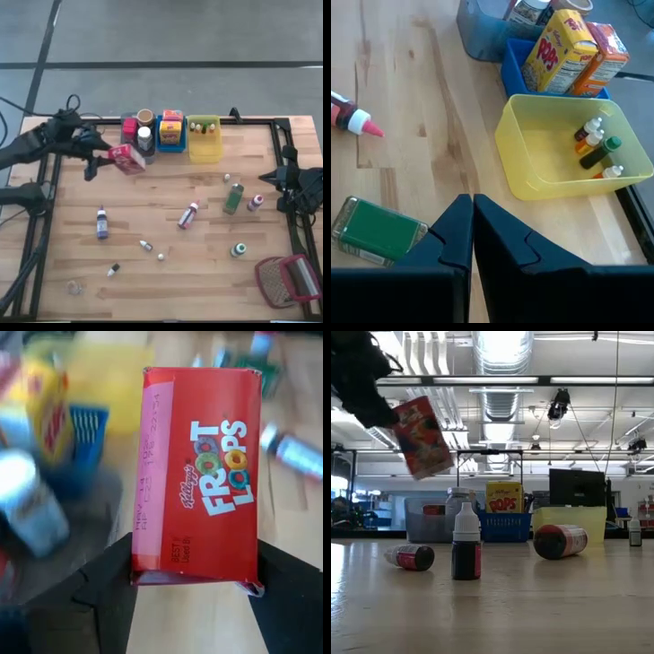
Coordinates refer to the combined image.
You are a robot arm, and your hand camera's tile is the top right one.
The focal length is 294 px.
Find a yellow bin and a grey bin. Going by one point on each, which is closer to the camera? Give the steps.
Yellow bin: at (524, 153), depth ≈ 33.1 cm
Grey bin: at (474, 37), depth ≈ 45.6 cm
Depths: 33.1 < 45.6
Closer: yellow bin
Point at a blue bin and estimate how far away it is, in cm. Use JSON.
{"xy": [517, 67], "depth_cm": 41.4}
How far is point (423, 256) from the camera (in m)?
0.062
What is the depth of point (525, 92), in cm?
39.8
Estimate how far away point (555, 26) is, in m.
0.397
